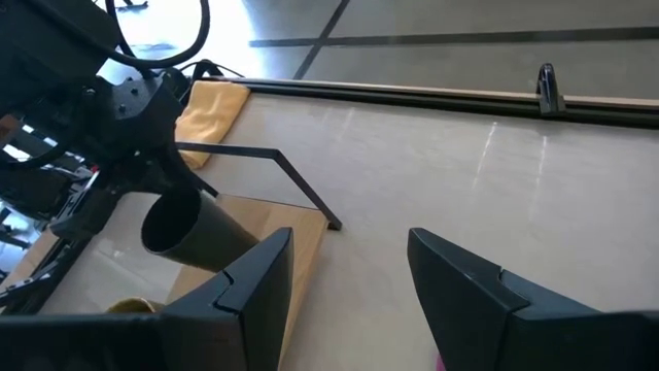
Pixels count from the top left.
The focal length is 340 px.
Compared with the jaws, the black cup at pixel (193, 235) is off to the left.
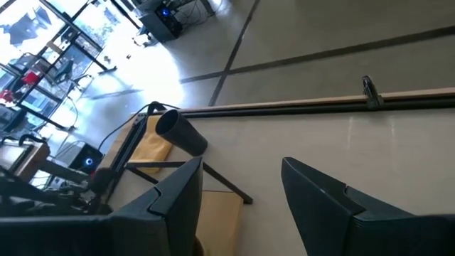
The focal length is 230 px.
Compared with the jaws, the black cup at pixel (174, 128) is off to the left.
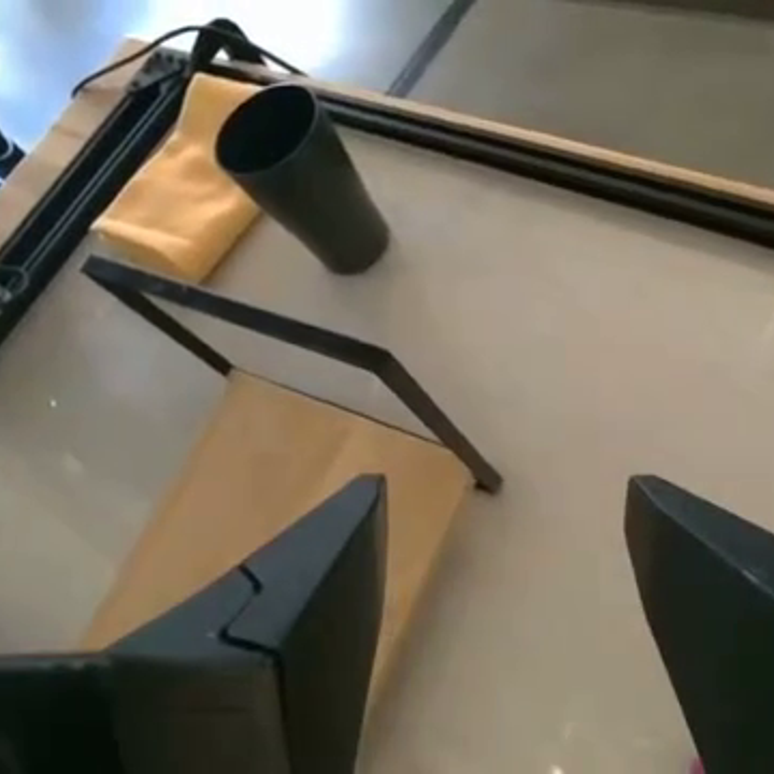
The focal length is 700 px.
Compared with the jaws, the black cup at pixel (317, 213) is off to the left.
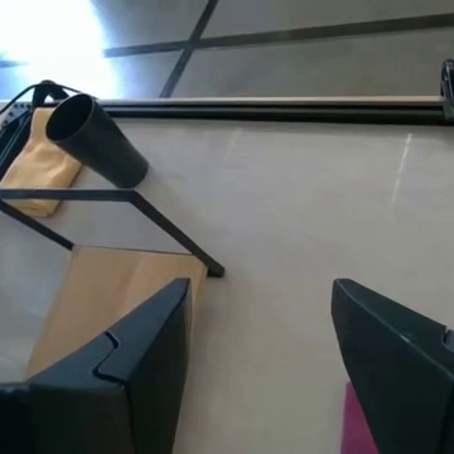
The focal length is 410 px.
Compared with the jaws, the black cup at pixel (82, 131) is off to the left.
